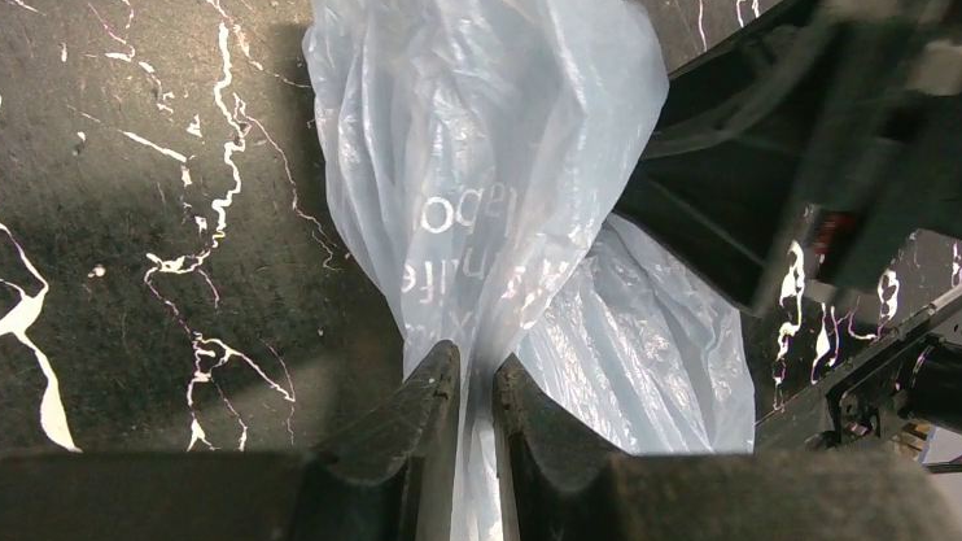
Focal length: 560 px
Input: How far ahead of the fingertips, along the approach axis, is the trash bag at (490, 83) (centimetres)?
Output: 5.2
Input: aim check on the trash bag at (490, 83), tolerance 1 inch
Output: no
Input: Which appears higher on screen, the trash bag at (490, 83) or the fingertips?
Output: the trash bag at (490, 83)
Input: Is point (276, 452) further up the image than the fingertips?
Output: no
